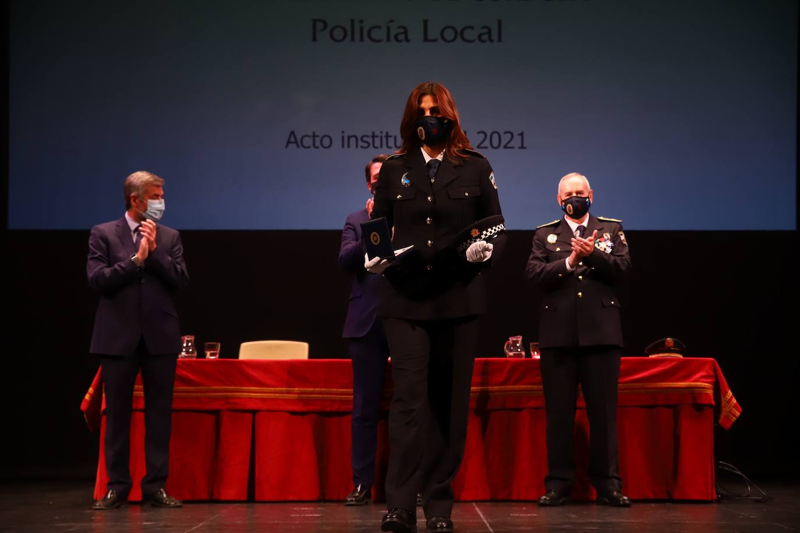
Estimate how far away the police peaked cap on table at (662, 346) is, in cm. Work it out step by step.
Edge pixels: (645, 348), (685, 348)
True size ≈ 21.6 cm
Size in the image = 685 - 645 = 40 px
Focal length ≈ 890 px
Depth = focal length × true size / size in the image = 890 × 21.6 / 40 = 480.6 cm
